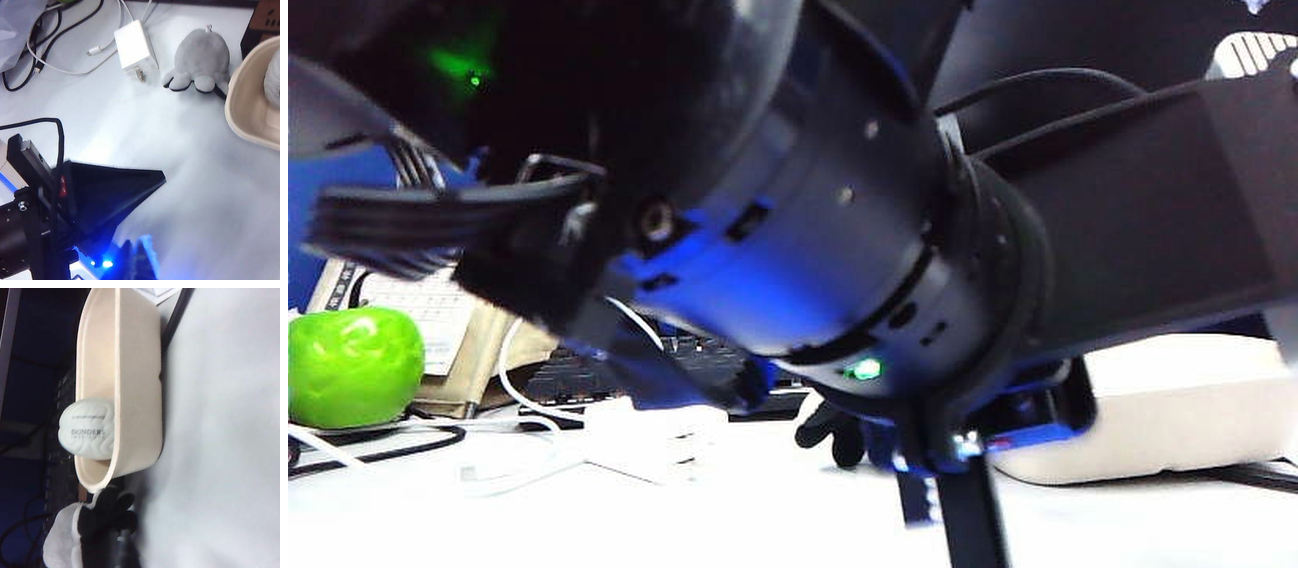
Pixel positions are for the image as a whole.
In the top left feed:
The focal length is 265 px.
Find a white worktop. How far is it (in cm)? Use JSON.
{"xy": [212, 175], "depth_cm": 29.6}
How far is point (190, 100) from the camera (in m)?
0.34
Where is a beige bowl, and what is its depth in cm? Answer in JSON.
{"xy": [248, 125], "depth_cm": 28.4}
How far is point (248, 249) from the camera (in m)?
0.26
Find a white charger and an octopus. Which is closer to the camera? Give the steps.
White charger: at (135, 49), depth ~ 35.4 cm
Octopus: at (197, 62), depth ~ 27.3 cm
Compare the depths: 27.3 < 35.4
Closer: octopus
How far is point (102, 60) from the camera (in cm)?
41.4
